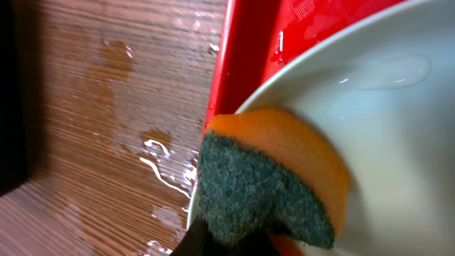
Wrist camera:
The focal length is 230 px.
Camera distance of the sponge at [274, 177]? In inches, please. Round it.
3 inches
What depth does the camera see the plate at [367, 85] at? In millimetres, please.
81 millimetres
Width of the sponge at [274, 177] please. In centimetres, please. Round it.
4 centimetres
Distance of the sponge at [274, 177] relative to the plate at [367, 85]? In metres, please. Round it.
0.05 metres
